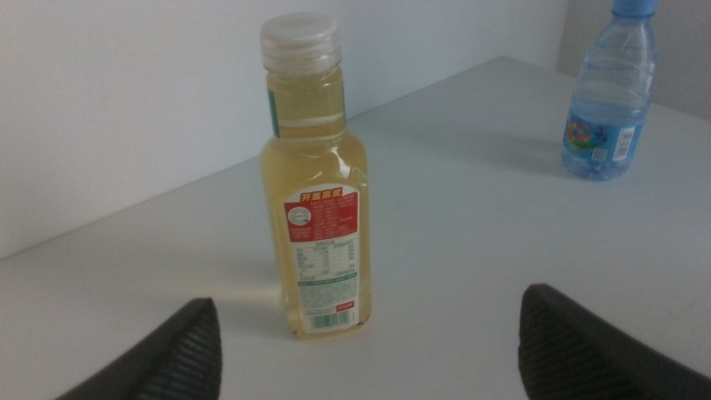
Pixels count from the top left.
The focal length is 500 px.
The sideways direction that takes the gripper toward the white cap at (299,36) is left.
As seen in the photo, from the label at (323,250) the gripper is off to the right.
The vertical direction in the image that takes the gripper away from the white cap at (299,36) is down.
